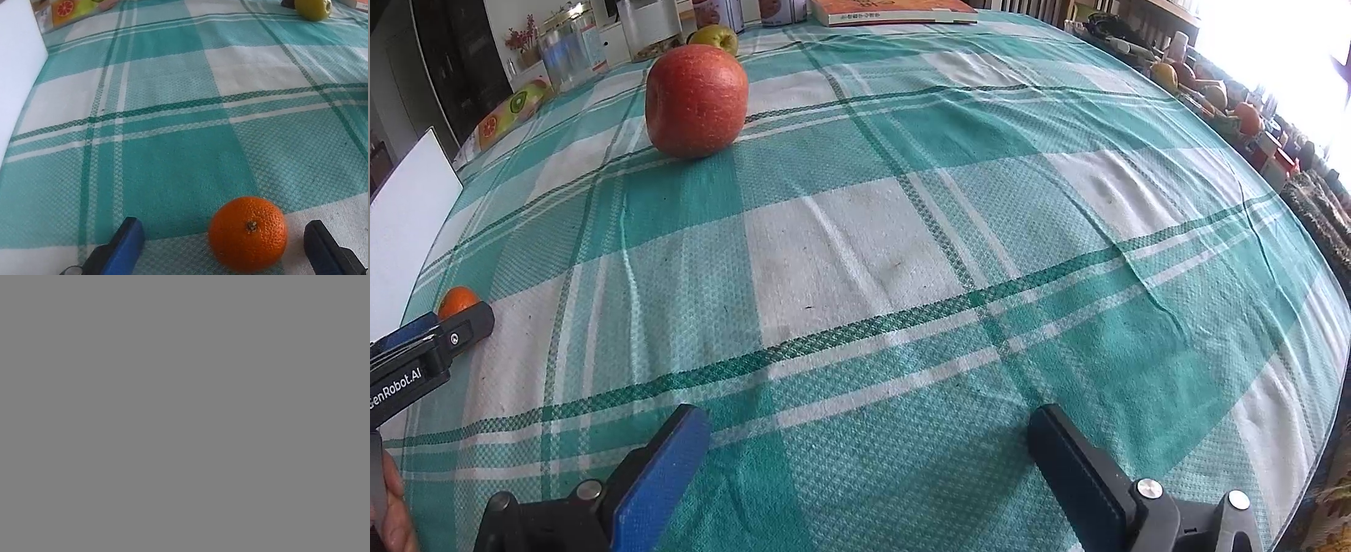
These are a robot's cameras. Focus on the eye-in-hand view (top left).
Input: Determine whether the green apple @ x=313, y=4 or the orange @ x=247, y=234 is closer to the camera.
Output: orange
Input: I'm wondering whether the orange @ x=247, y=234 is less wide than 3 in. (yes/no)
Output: yes
